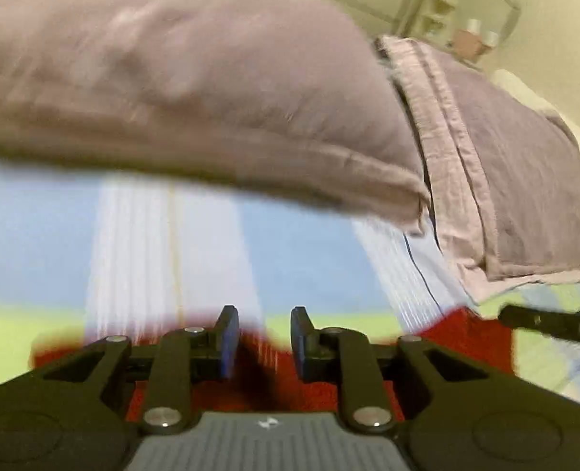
Is the surface at column 390, row 258 or is the surface at column 161, row 312 the farther one from the camera?
surface at column 390, row 258
How far back from the lens is the surface at column 483, row 94? Answer in m. No need to be exact. Leave out the unit.
0.55
What's the depth of the surface at column 505, row 339 in this frame? Answer in m. No need to be exact. Leave out the unit.
0.34
Which one is farther, camera-wise: the surface at column 40, row 221 or the surface at column 343, row 236?
surface at column 343, row 236
